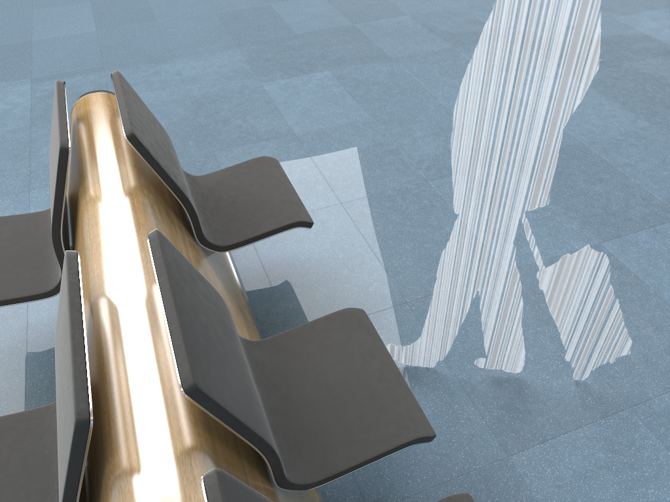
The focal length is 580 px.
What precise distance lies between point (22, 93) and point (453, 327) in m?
3.44

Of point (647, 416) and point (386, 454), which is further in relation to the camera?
point (647, 416)

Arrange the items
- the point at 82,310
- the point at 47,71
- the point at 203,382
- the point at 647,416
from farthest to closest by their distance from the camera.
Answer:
1. the point at 47,71
2. the point at 647,416
3. the point at 82,310
4. the point at 203,382

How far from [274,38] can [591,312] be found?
3.51 m

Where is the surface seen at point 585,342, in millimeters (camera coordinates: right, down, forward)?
(849, 309, 1962)

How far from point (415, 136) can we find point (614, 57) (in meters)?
1.85

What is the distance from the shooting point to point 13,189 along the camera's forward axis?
3.07 metres

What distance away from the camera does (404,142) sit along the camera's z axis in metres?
3.35

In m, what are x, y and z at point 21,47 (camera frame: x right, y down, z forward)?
(-2.44, -1.59, 4.52)

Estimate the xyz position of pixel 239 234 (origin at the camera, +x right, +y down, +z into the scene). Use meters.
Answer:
(-0.35, -0.06, 2.15)

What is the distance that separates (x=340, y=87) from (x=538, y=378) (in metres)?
2.46

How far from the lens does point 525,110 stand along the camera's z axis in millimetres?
1437

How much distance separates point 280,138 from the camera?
11.2 ft

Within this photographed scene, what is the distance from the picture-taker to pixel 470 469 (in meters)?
1.85

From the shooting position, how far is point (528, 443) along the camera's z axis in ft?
6.29

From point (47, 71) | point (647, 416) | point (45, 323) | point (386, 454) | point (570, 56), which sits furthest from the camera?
point (47, 71)

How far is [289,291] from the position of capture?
2465mm

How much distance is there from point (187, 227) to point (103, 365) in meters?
0.87

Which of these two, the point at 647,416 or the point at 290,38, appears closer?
the point at 647,416

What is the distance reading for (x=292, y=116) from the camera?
361cm

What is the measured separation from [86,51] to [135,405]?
13.3ft

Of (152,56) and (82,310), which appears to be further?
(152,56)

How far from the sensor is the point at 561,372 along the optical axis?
213 centimetres
